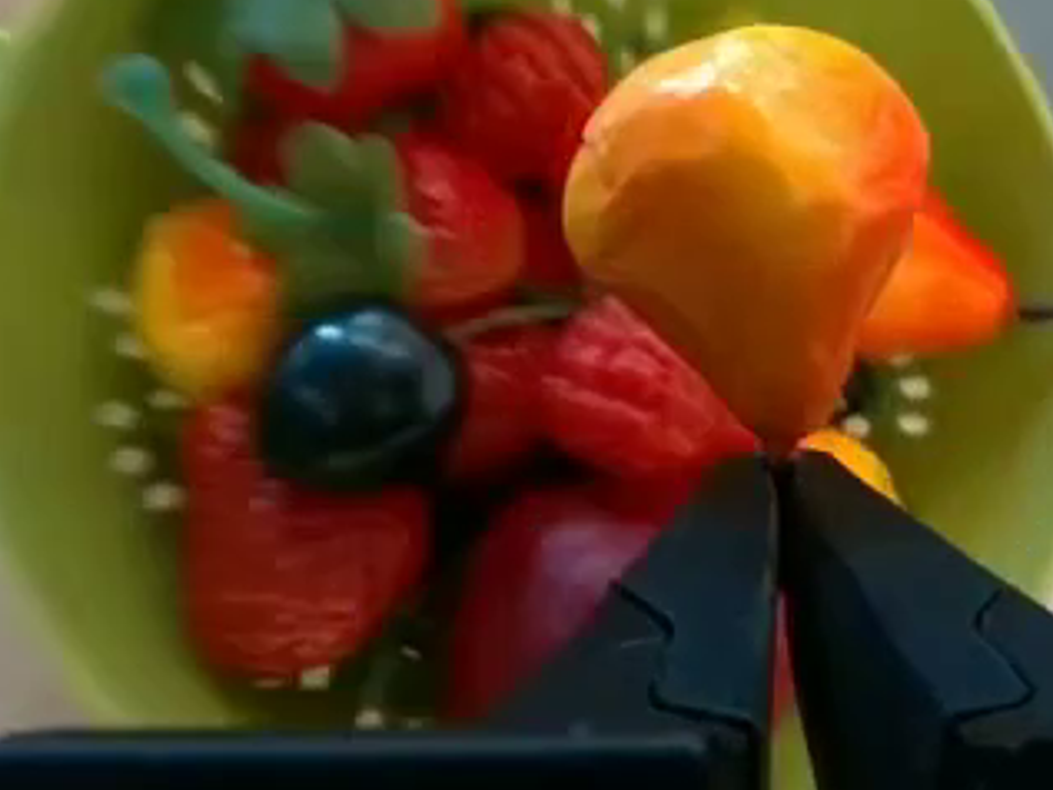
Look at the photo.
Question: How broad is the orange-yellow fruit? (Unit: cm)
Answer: 2.9 centimeters.

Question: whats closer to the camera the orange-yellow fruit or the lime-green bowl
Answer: The orange-yellow fruit.

